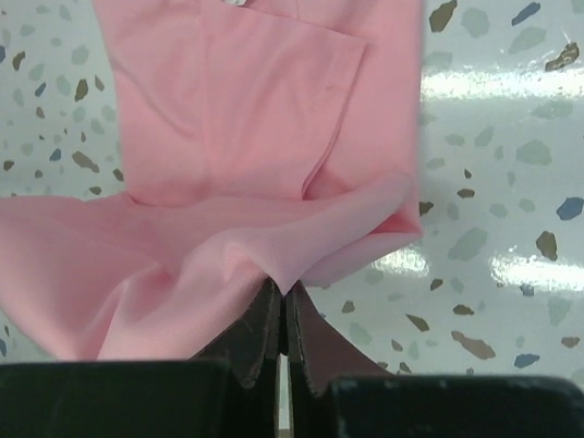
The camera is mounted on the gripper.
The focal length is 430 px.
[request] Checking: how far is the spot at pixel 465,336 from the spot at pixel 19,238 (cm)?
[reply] 27.4 centimeters.
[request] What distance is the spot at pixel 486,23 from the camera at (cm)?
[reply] 25.9 centimeters.
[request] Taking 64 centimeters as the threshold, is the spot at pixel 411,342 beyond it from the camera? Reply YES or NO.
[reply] NO.
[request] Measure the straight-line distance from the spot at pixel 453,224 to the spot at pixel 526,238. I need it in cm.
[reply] 4.4 centimeters.
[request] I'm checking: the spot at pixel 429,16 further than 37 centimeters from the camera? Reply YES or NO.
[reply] NO.
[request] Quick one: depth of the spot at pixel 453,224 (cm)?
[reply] 28.3 centimeters.
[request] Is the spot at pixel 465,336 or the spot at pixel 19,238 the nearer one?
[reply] The spot at pixel 19,238.
